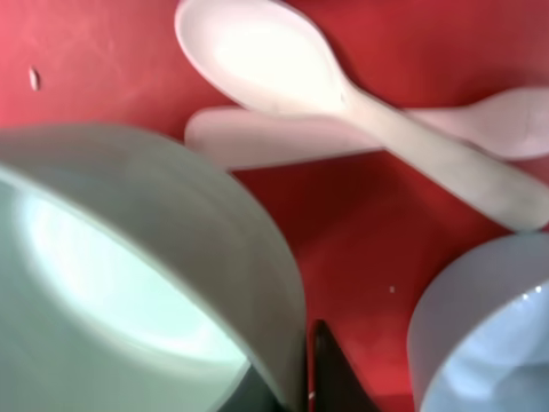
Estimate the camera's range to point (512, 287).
about 116 mm
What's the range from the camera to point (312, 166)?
about 143 mm
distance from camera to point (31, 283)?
about 131 mm
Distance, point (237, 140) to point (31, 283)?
about 85 mm
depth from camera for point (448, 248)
about 156 mm
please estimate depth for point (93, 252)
about 132 mm
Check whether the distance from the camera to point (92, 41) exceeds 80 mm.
yes
